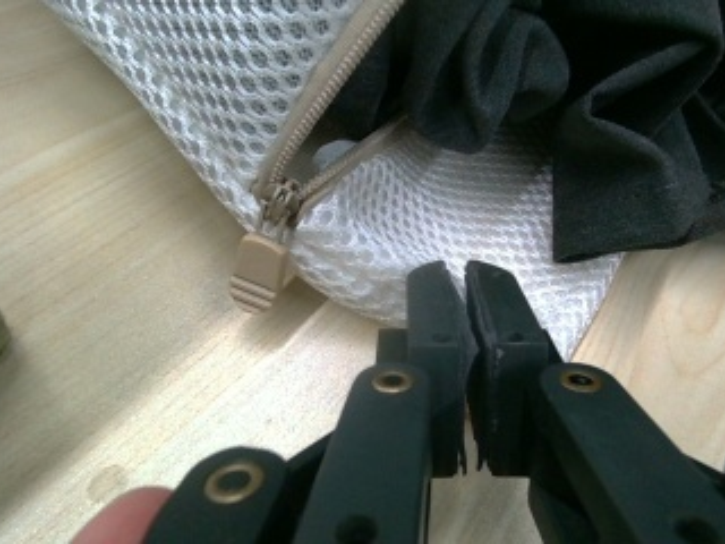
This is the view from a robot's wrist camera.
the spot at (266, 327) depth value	12 cm
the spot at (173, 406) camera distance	10 cm
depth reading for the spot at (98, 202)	13 cm
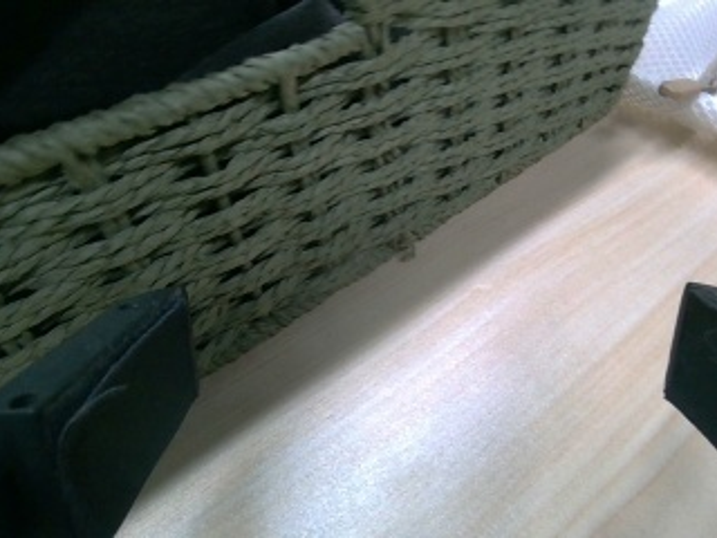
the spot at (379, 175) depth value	14 cm
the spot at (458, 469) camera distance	12 cm
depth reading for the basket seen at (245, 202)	12 cm
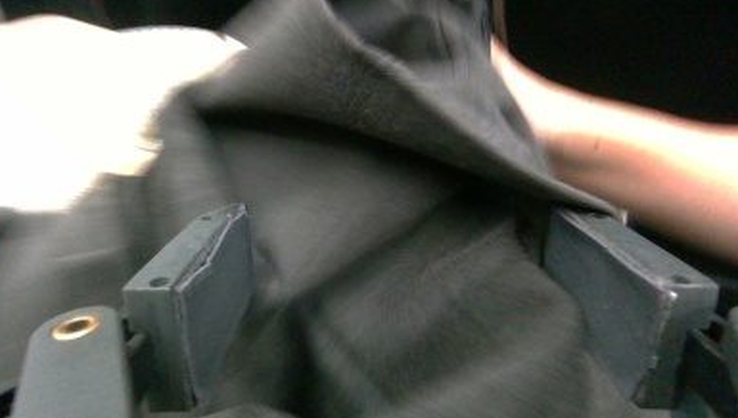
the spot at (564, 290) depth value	9 cm
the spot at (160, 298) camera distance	6 cm
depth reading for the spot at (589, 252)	8 cm
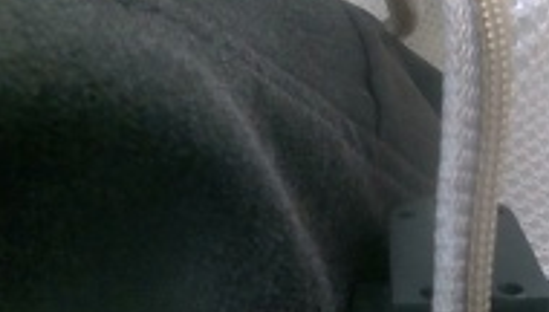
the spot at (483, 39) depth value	7 cm
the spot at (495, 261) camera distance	8 cm
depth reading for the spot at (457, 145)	7 cm
